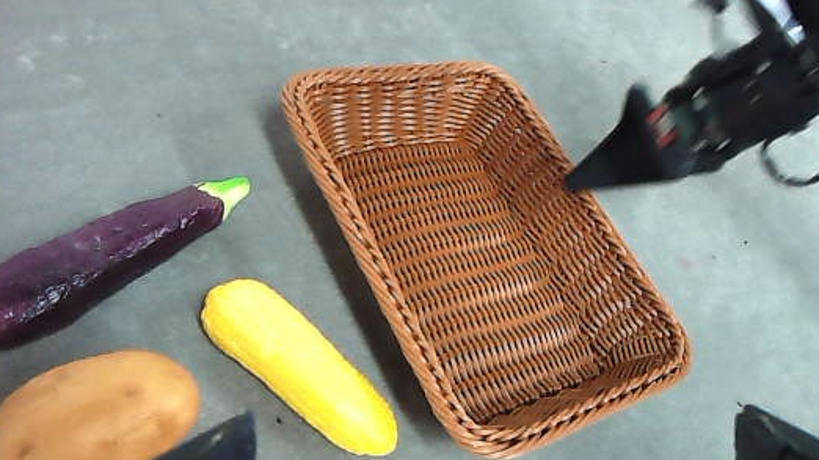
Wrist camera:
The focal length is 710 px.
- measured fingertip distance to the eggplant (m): 0.33
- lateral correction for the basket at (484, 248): left
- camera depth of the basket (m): 0.54
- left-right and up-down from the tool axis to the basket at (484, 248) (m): left: 0.01, down: 0.09
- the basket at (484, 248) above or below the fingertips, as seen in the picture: above
